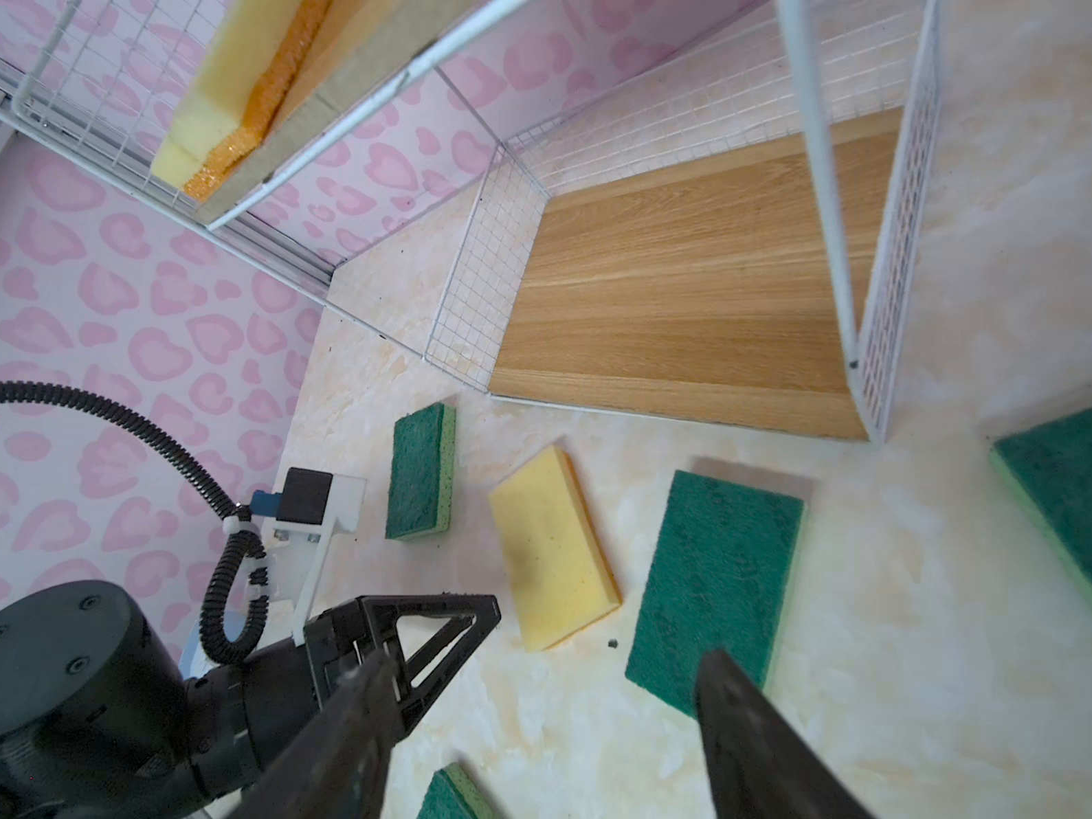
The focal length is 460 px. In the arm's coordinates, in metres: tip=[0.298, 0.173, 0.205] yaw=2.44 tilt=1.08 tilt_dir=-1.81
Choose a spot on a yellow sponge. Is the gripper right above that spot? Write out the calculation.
Yellow sponge: pixel (562, 582)
Where the gripper would land: (784, 659)
Offset right in the image ≈ -0.121 m
Offset up in the image ≈ 0.042 m
Image right, in the arm's axes = (cos(yaw), sin(yaw)) = (cos(2.44), sin(2.44)) = (-0.764, 0.645)
Image up, in the arm's axes = (-sin(yaw), cos(yaw)) = (-0.645, -0.764)
Move = offset right × image right + offset up × image up = -0.121 × (-0.764, 0.645) + 0.042 × (-0.645, -0.764) = (0.065, -0.110) m
Goal = tip + move = (0.298, 0.173) + (0.065, -0.110) = (0.363, 0.063) m
Length of the move = √(0.065² + (-0.110)²) = 0.128 m
Lined up (within 0.02 m)? 0.128 ≥ 0.02, so no
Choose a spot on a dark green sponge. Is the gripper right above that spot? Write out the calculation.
Dark green sponge: pixel (457, 794)
Where the gripper would land: (784, 659)
Offset right in the image ≈ -0.214 m
Offset up in the image ≈ -0.076 m
Image right, in the arm's axes = (cos(yaw), sin(yaw)) = (cos(2.44), sin(2.44)) = (-0.764, 0.645)
Image up, in the arm's axes = (-sin(yaw), cos(yaw)) = (-0.645, -0.764)
Move = offset right × image right + offset up × image up = -0.214 × (-0.764, 0.645) + (-0.076) × (-0.645, -0.764) = (0.213, -0.080) m
Goal = tip + move = (0.298, 0.173) + (0.213, -0.080) = (0.511, 0.093) m
Length of the move = √(0.213² + (-0.080)²) = 0.228 m
Lined up (within 0.02 m)? 0.228 ≥ 0.02, so no
